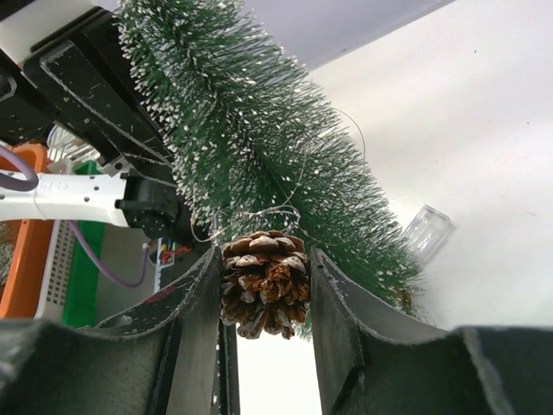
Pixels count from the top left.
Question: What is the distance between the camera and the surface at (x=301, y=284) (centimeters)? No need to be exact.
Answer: 13 centimeters

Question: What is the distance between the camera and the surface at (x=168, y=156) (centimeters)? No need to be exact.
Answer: 22 centimeters

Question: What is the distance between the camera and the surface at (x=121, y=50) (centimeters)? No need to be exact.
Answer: 20 centimeters

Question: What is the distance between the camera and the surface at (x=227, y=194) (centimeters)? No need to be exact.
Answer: 18 centimeters

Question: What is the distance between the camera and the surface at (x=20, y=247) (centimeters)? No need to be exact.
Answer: 52 centimeters

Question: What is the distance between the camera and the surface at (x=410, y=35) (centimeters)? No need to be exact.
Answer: 53 centimeters

